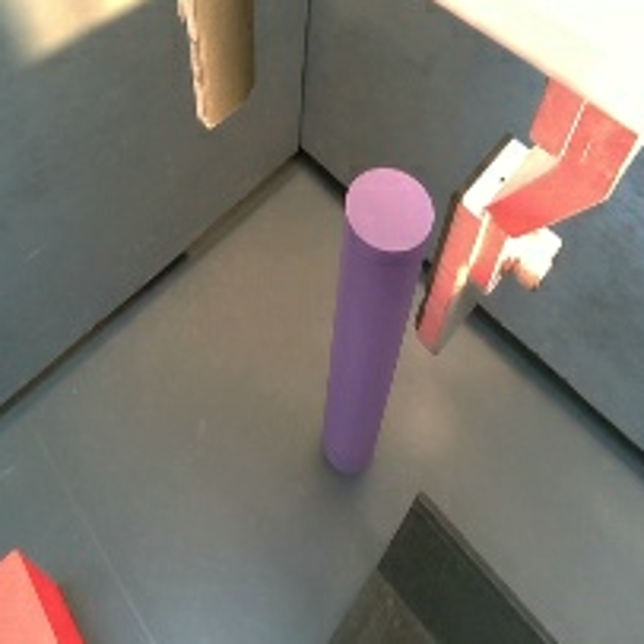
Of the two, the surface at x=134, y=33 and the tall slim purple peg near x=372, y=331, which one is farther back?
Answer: the surface at x=134, y=33
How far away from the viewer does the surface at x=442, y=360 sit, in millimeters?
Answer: 334 mm
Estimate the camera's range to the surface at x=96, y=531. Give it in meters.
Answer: 0.272 m
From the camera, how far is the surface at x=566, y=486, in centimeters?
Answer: 30.1 cm
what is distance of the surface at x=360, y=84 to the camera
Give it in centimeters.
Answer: 37.8 cm
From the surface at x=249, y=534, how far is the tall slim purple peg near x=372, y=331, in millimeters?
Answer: 128 mm
